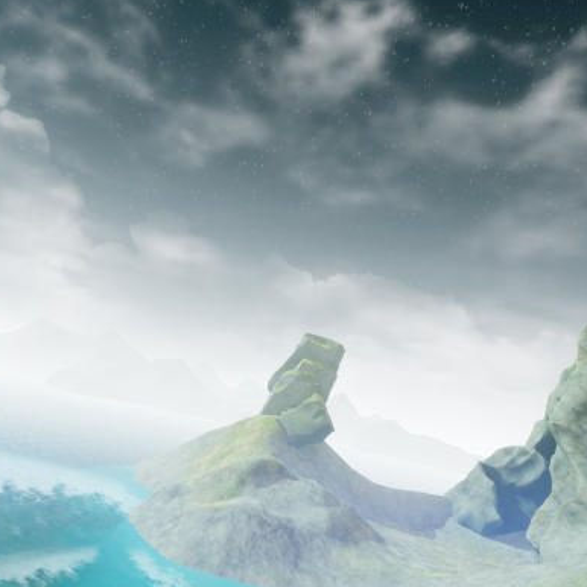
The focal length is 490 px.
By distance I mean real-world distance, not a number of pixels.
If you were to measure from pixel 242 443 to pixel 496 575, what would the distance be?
33857mm

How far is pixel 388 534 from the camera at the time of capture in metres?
56.7

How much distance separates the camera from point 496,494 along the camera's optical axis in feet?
199

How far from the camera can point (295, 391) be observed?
72.4m

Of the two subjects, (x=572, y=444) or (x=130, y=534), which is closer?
(x=130, y=534)

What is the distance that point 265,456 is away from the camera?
5266cm

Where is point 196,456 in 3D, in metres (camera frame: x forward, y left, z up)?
(66.57, 14.05, -23.30)

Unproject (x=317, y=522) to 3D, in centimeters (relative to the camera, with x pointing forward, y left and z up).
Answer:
(4530, -173, -2136)

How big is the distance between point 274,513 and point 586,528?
2405cm

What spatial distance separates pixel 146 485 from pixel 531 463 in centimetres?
4802

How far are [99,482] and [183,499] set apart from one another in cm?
2892

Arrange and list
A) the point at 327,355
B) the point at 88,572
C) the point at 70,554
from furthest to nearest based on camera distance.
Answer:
the point at 327,355
the point at 70,554
the point at 88,572

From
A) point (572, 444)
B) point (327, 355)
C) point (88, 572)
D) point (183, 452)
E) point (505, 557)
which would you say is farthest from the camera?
point (327, 355)

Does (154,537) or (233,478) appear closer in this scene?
(154,537)

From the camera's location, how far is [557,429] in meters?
47.5

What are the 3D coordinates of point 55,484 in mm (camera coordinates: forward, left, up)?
(65776, 34810, -28033)

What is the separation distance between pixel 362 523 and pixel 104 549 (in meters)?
24.8

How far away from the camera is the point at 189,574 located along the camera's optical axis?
36661 millimetres

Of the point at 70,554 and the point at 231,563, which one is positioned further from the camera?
the point at 70,554

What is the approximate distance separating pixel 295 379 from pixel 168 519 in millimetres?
33444

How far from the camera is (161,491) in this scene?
1831 inches

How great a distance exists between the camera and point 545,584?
114 feet

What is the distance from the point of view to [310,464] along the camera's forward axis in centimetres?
6511
